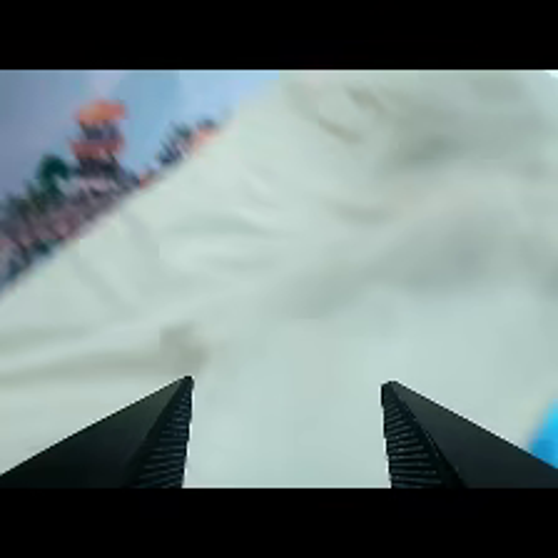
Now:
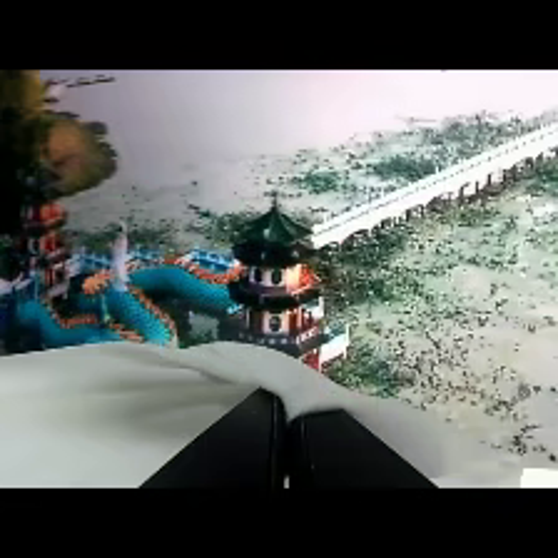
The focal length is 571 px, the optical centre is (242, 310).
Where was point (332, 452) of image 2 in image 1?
on the gripper
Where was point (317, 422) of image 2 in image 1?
on the gripper
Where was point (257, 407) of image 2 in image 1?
on the gripper
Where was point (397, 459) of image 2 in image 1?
on the gripper
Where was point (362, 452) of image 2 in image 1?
on the gripper
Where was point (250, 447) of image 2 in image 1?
on the gripper
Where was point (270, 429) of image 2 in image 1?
on the gripper
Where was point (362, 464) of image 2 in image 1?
on the gripper
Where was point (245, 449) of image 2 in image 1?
on the gripper
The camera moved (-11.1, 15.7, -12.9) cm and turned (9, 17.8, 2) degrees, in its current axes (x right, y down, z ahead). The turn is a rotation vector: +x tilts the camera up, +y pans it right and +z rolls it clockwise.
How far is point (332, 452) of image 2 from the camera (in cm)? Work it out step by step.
In image 1: it moves with the camera, so can't triangulate
Estimated depth ≈ 11.3 cm
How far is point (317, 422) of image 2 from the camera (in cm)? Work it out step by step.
In image 1: it moves with the camera, so can't triangulate
Estimated depth ≈ 12.9 cm
